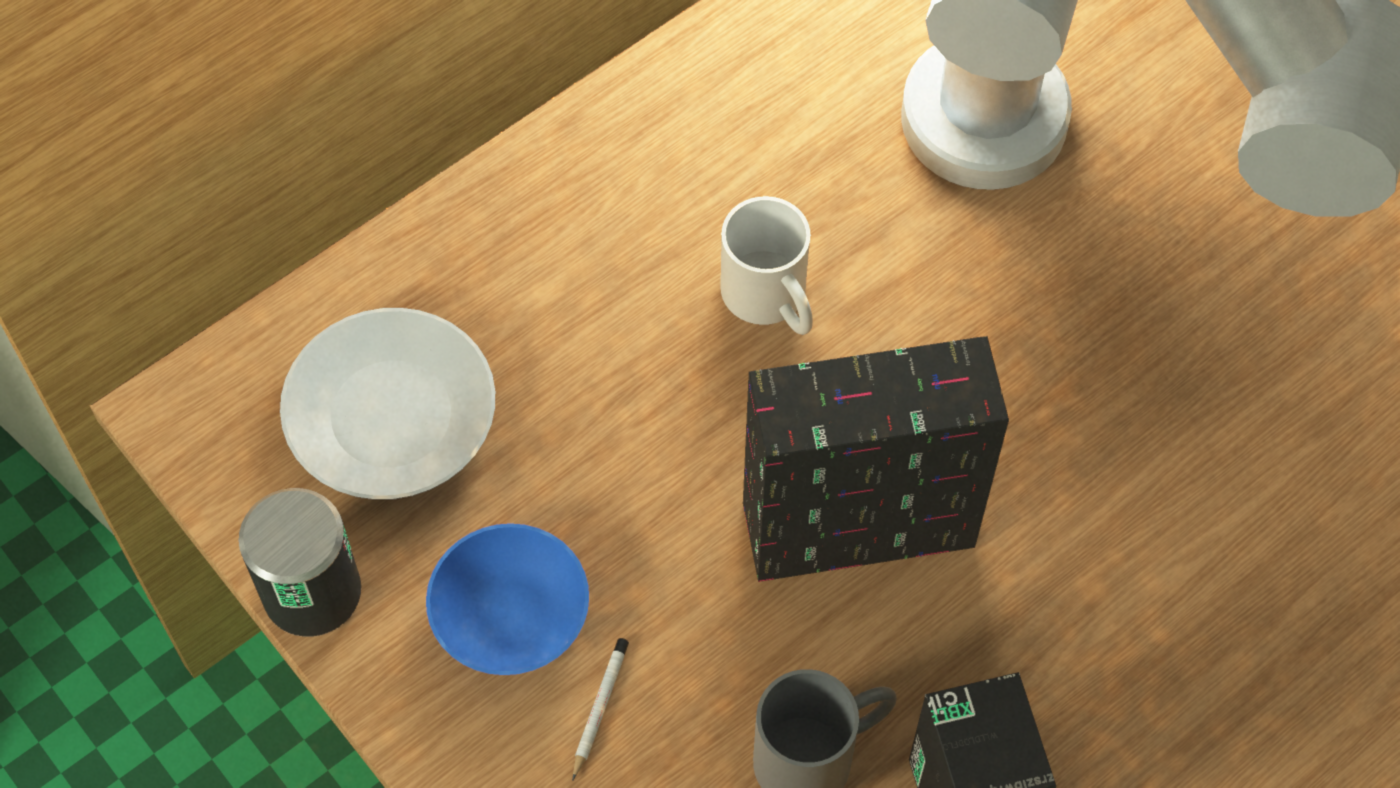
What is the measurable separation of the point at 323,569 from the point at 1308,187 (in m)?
0.725

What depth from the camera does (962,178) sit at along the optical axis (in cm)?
191.8

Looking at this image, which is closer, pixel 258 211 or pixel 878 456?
pixel 878 456

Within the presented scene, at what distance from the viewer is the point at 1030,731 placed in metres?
1.572

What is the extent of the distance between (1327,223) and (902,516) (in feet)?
1.562

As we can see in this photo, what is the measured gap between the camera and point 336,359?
1.843 metres

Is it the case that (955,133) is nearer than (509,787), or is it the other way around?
(509,787)

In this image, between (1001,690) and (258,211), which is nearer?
(1001,690)

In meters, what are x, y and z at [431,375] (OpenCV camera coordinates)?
(-0.210, -0.014, 1.846)

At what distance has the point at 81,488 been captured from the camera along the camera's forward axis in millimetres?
2642

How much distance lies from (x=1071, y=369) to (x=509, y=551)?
1.521 ft

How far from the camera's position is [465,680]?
1735 mm

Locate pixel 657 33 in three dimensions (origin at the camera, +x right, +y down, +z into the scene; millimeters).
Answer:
(-36, -305, 2001)

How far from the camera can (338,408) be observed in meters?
1.833

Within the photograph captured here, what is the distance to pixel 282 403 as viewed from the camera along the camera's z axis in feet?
5.945

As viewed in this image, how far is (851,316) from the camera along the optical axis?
6.155ft

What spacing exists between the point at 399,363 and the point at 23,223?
30.8 centimetres
